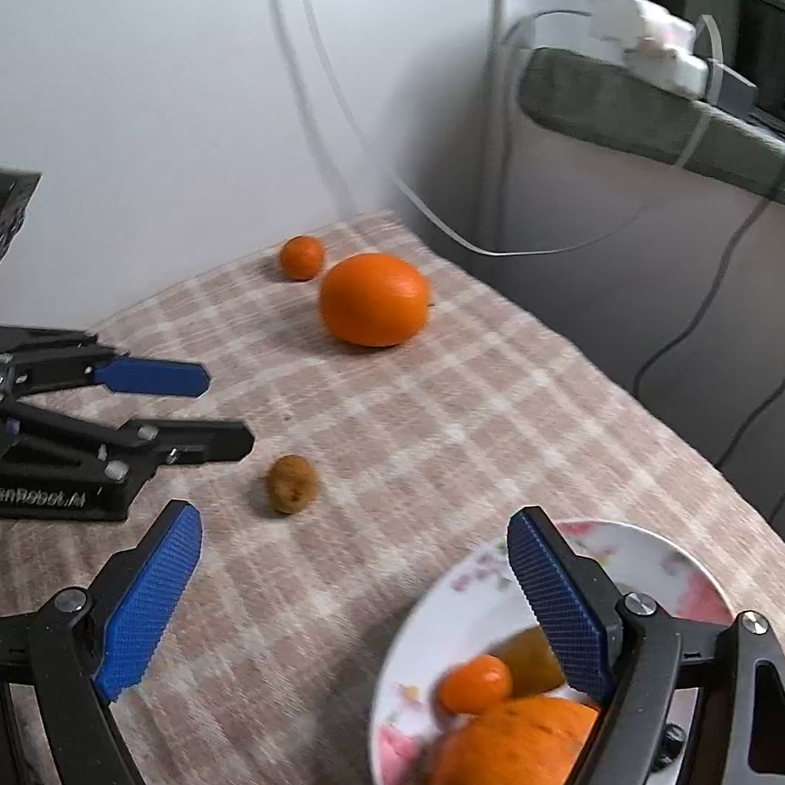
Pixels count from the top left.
Real-world size, the large orange at pixel (374, 301) vs the small dark wrinkled fruit at pixel (293, 483): the larger one is the large orange.
From the camera's view, relative to the small dark wrinkled fruit at pixel (293, 483), the plate at pixel (476, 606) is on the right.
For the plate at pixel (476, 606) versus the large orange at pixel (374, 301) in the camera frame, the vertical direction is down.
